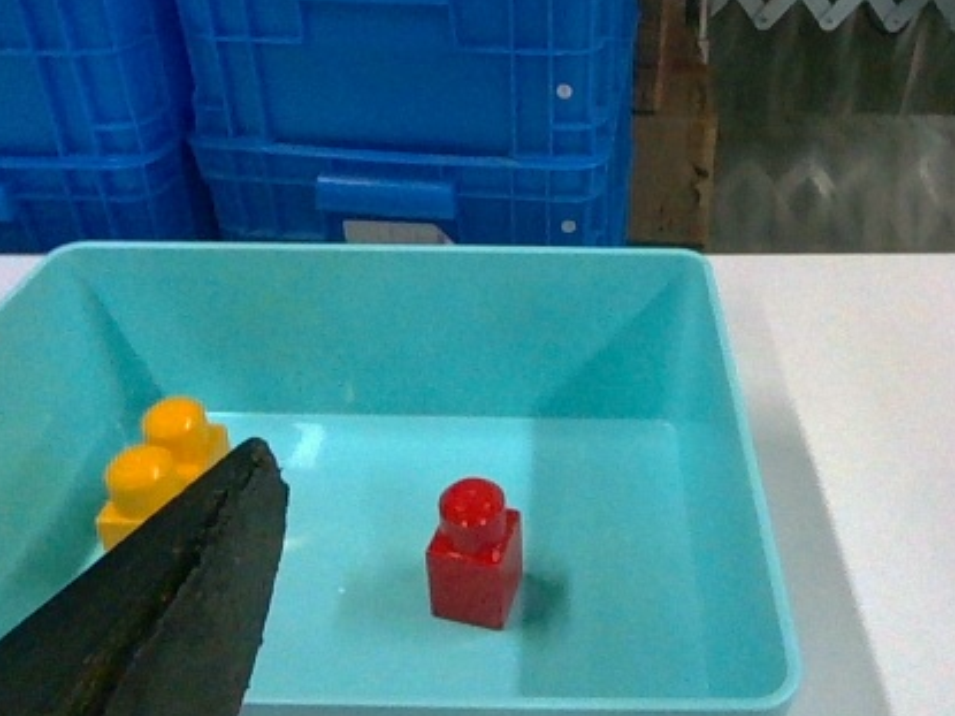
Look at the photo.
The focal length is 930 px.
Moving the red block at (x=475, y=555) over to the crate at (x=148, y=321) requires a horizontal shift in the frame to the left.
Looking at the image, the red block at (x=475, y=555) is positioned relative to the crate at (x=148, y=321) in this vertical direction: down.
